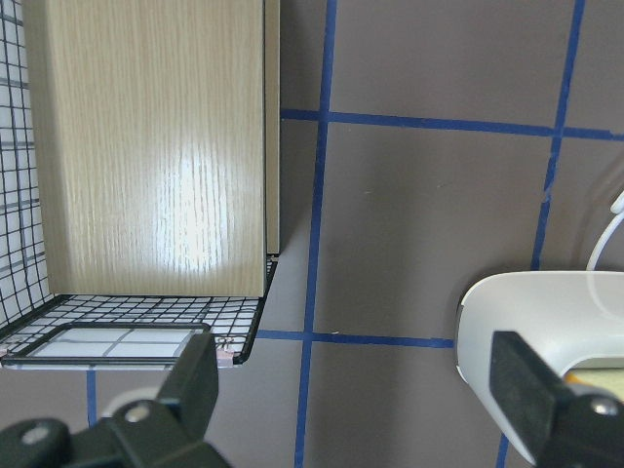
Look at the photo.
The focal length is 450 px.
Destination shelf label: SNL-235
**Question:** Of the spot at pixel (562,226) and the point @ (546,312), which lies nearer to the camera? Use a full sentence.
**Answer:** Comparing the spot at pixel (562,226) and the point @ (546,312), the smaller distance from the camera belongs to the point @ (546,312).

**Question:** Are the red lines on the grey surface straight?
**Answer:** The lines are blue, and they look straight.

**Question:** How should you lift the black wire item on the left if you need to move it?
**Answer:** Grip its wire rim and keep it level.

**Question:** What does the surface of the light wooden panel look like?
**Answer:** It is pale beige with fine, straight grain running along its length.

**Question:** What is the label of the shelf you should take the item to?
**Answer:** SNL-235

